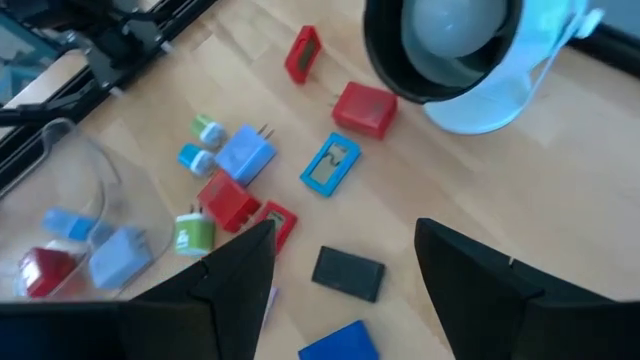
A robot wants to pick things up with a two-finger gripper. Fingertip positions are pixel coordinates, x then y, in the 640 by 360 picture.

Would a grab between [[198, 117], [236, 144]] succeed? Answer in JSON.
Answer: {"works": true}

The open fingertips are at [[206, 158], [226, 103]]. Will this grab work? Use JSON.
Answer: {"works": false, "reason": "blocked"}

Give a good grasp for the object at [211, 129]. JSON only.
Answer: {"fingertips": [[187, 138], [240, 127]]}

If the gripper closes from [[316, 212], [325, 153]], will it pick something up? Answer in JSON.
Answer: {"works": false, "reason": "finger_hits_object"}

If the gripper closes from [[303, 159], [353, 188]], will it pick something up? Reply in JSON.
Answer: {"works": true}

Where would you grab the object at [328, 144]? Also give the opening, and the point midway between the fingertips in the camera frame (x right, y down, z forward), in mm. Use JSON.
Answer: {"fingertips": [[311, 154], [354, 180]], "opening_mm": 59, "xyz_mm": [15, -13, 351]}

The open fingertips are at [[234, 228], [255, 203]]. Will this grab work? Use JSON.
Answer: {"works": false, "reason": "too_narrow"}

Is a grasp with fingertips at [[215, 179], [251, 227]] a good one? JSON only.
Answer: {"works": true}

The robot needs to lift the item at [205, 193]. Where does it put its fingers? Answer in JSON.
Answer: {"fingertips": [[221, 245], [267, 187]]}

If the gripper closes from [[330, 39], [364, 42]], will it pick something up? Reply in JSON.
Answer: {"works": false, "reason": "misses"}

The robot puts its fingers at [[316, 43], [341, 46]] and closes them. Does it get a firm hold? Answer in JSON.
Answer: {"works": false, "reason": "finger_hits_object"}

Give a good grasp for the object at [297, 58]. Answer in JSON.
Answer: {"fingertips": [[291, 85], [324, 35]]}

